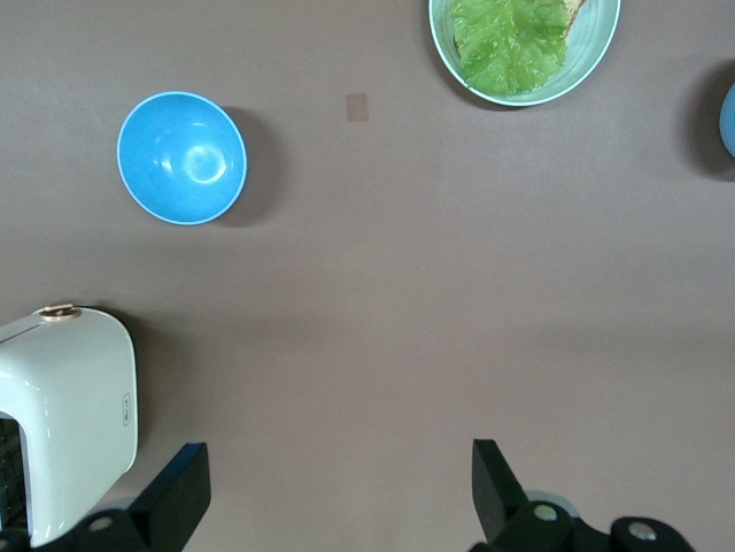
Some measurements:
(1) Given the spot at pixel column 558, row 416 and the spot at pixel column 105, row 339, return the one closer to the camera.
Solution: the spot at pixel column 105, row 339
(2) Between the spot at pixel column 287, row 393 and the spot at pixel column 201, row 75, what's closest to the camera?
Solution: the spot at pixel column 201, row 75
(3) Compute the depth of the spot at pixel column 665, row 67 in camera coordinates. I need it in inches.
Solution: about 19.4 inches
